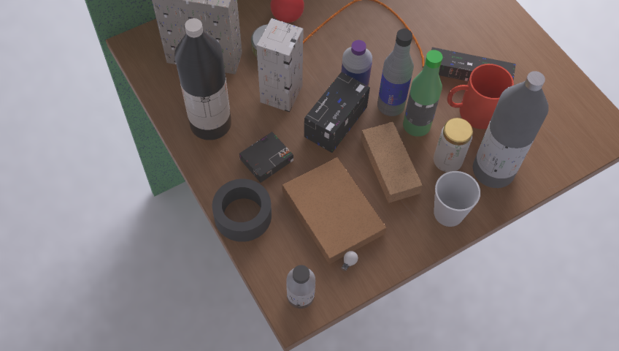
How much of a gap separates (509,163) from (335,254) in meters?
0.38

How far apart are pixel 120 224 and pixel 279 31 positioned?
108.9cm

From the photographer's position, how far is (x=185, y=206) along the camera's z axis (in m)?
2.36

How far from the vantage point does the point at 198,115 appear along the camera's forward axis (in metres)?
1.50

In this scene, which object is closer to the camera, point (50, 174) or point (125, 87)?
point (125, 87)

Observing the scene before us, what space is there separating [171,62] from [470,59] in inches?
25.82

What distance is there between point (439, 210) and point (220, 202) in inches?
16.53

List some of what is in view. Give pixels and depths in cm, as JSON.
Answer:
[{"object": "jar", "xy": [452, 145], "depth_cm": 146.1}]

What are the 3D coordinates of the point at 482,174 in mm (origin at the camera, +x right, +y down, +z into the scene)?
(346, -2, 1517)

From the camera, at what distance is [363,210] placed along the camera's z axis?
4.825 ft

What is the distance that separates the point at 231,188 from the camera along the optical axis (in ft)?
4.82

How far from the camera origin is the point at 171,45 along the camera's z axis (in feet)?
5.30

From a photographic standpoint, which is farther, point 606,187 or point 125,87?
point 606,187

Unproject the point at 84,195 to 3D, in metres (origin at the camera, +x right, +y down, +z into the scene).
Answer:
(-0.707, 0.063, 2.375)

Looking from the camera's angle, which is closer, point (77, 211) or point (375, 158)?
point (375, 158)

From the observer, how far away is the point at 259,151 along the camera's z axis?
153.7cm

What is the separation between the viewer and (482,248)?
2.31 meters

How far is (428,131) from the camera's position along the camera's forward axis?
5.226ft
